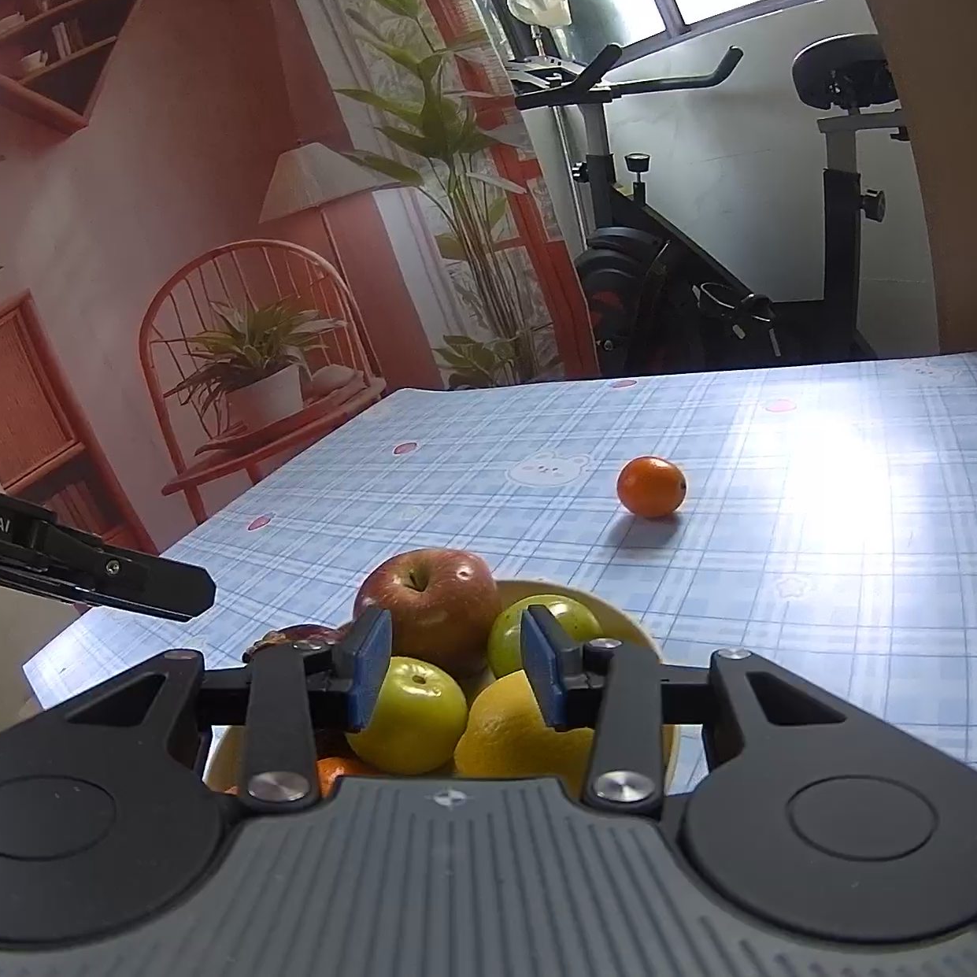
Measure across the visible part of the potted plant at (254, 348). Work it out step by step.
Real size ≈ 21.4 cm
Endpoints: (227, 416), (274, 302)
Size in the image = √((274 - 227)² + (416 - 302)²) = 123 px
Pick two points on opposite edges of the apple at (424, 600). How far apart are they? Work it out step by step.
Real size ≈ 5.6 cm
Endpoints: (366, 578), (491, 625)
Size in the image = √((491 - 366)² + (625 - 578)²) = 134 px
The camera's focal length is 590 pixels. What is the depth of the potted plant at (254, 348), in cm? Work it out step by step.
Distance from the camera = focal length × real size / size in the image = 590 × 21.4 / 123 = 102.7 cm
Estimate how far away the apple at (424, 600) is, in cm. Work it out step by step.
Distance from the camera = focal length × real size / size in the image = 590 × 5.6 / 134 = 24.7 cm
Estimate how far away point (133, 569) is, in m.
0.163
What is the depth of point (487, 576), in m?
0.242
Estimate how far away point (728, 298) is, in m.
0.882
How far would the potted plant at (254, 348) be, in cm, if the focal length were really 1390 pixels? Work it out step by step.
Distance from the camera = focal length × real size / size in the image = 1390 × 21.4 / 123 = 241.8 cm
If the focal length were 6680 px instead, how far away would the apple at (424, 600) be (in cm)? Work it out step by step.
Distance from the camera = focal length × real size / size in the image = 6680 × 5.6 / 134 = 279.2 cm
